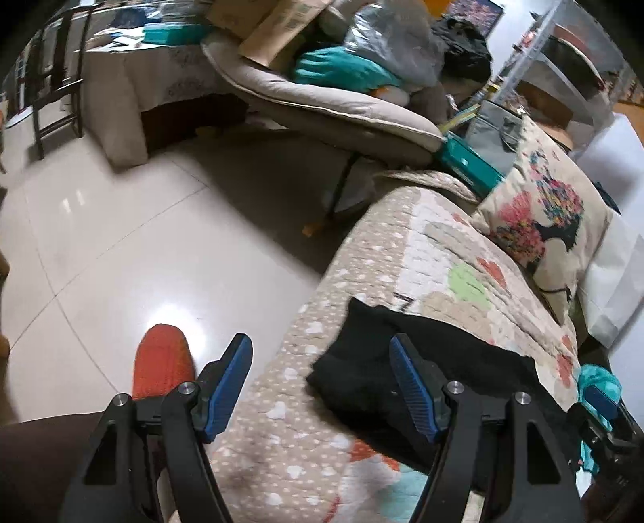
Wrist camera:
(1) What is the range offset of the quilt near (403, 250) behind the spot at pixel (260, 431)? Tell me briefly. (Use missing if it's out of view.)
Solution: Close to 15.7cm.
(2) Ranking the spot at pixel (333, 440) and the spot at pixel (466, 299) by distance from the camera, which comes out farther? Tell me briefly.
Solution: The spot at pixel (466, 299) is further.
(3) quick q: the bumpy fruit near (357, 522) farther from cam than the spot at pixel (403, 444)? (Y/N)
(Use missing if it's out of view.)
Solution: missing
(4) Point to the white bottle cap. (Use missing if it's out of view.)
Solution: missing
